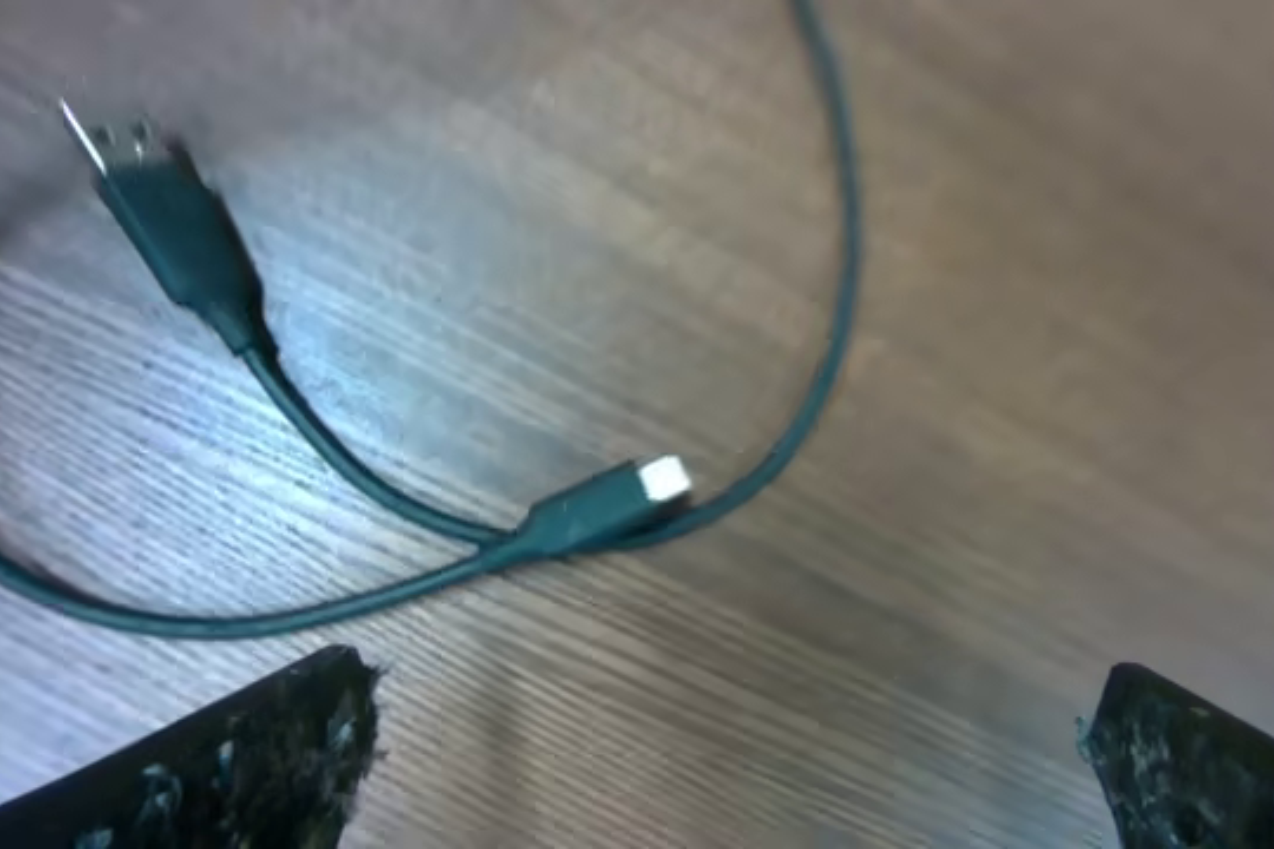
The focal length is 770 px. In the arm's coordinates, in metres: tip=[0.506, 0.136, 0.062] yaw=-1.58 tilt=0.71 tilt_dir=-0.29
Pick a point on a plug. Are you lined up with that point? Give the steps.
Plug: at (168, 211)
Going straight down, the gripper lands at: (661, 654)
Offset right in the image ~ -0.099 m
Offset up in the image ~ 0.081 m
Image right, in the arm's axes = (cos(yaw), sin(yaw)) = (cos(-1.58), sin(-1.58)) = (-0.009, -1.000)
Image up, in the arm's axes = (-sin(yaw), cos(yaw)) = (1.000, -0.009)
Move = offset right * image right + offset up * image up = -0.099 * (-0.009, -1.000) + 0.081 * (1.000, -0.009) = (0.082, 0.098) m
Target = tip + move = (0.506, 0.136) + (0.082, 0.098) = (0.588, 0.234) m
Distance to move = sqrt(0.082**2 + 0.098**2) = 0.128 m
Lined up (within 0.02 m)? 0.128 >= 0.02, so no
